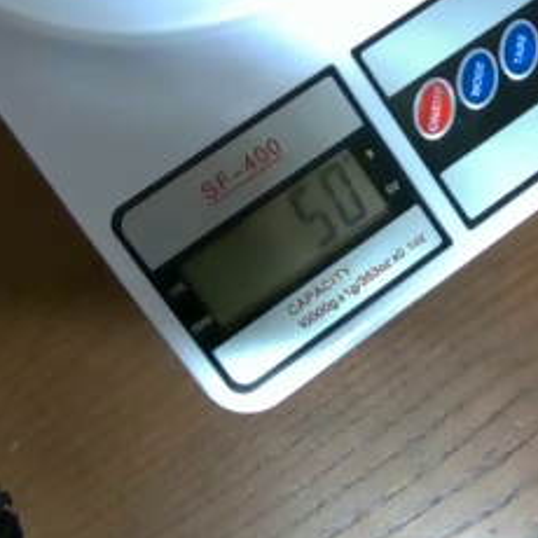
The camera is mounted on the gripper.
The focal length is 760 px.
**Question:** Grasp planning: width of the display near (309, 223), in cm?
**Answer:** Approximately 2.0 cm

